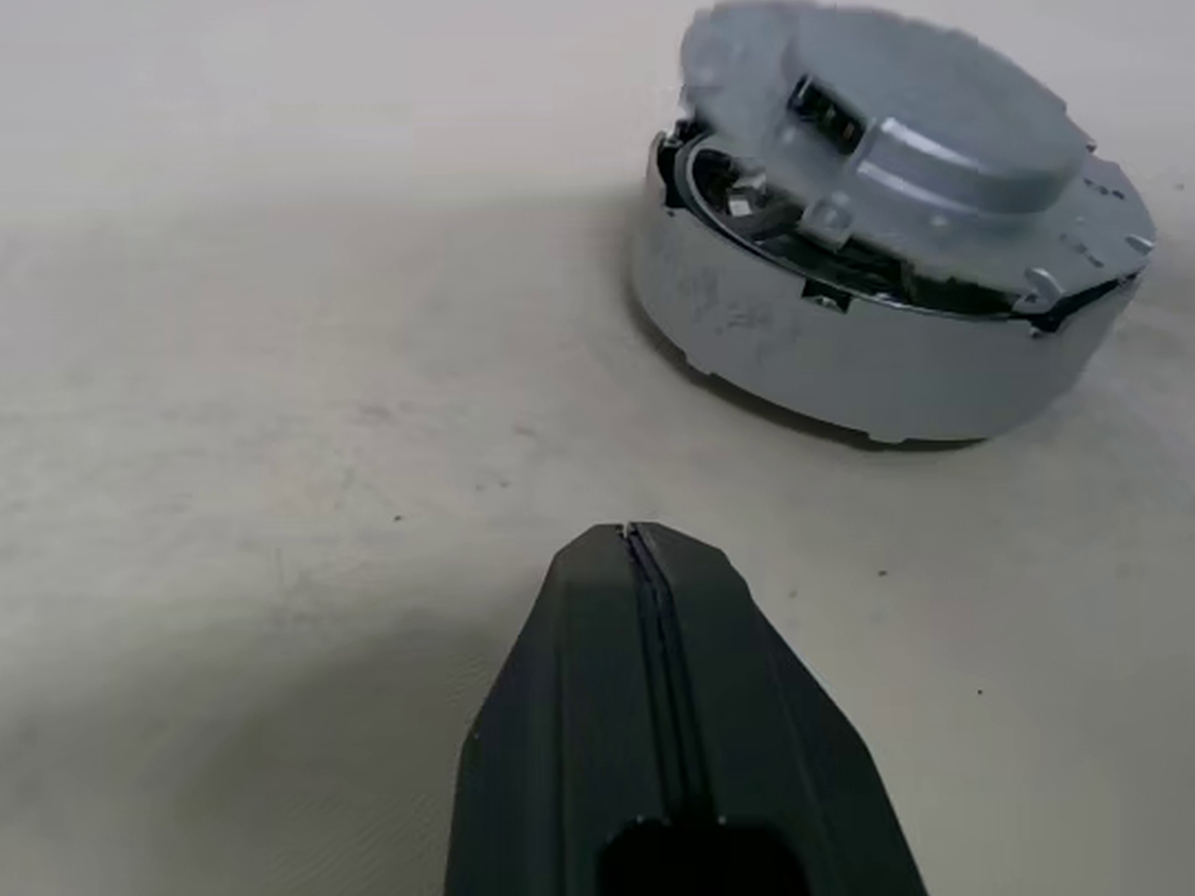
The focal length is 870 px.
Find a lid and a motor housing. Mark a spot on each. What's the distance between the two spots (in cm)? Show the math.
Lid: pixel (903, 120), depth ≈ 13.2 cm
Motor housing: pixel (853, 344), depth ≈ 13.7 cm
Offset across the image ≈ 3.4 cm
Depth offset = 13.7 - 13.2 = 0.5 cm
Total distance = √(offset across the image² + depth offset²) = √(3.4² + 0.5²) = 3.4 cm
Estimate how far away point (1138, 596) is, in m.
0.132
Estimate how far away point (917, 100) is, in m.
0.137
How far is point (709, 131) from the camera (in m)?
0.147
